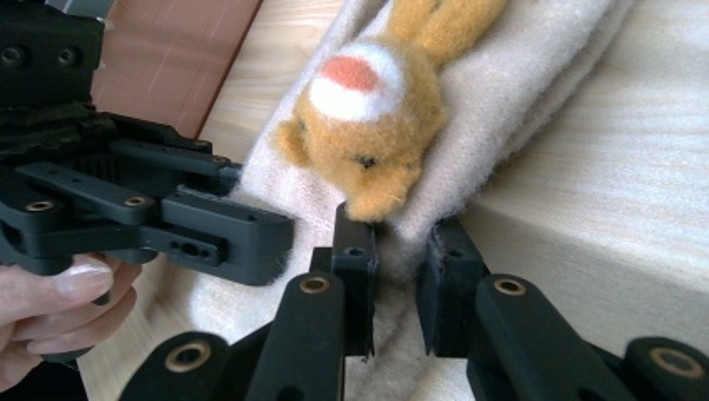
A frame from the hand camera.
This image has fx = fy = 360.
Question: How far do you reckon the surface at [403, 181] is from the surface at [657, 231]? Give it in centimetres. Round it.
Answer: About 6 cm.

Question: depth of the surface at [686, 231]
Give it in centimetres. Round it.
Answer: About 8 cm.

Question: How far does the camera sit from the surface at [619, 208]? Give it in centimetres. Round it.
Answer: About 9 cm.

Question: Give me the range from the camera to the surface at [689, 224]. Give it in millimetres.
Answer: About 80 mm.

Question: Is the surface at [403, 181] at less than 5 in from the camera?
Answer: Yep.

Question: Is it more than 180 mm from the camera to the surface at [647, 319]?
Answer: Nope.

